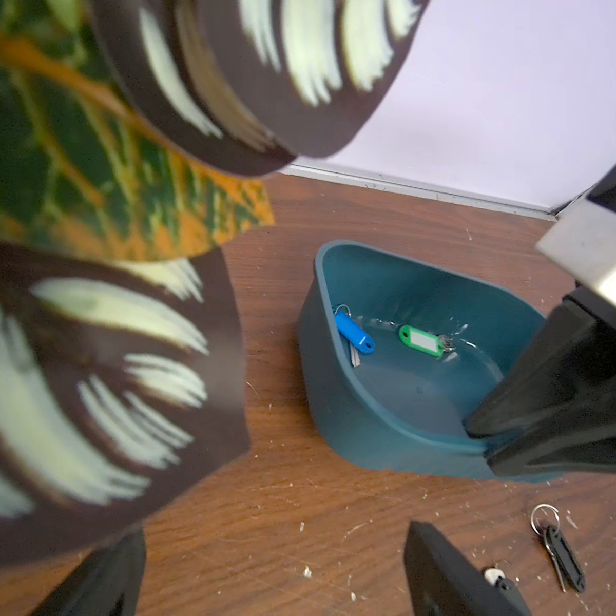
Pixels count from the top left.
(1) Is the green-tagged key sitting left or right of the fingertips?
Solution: right
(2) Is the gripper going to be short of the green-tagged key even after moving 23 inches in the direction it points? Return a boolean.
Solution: False
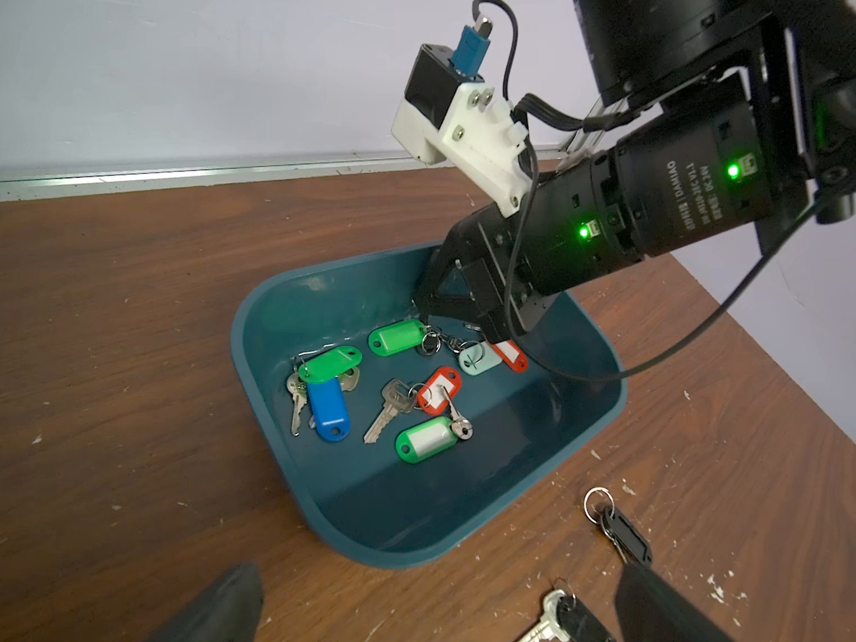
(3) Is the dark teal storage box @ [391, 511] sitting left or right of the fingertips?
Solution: left
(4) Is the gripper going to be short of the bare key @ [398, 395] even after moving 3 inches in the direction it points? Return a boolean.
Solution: True
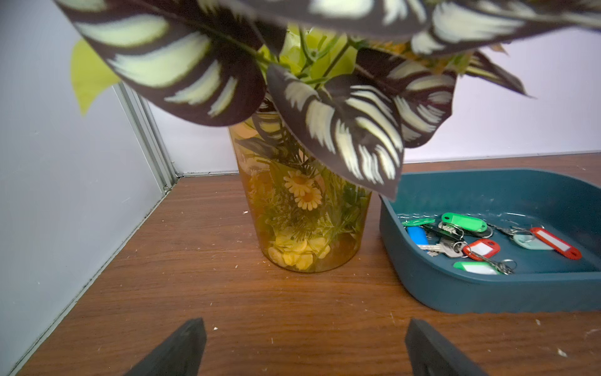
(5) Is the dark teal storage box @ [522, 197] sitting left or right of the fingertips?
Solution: right
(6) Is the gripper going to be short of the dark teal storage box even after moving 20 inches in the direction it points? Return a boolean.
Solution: False
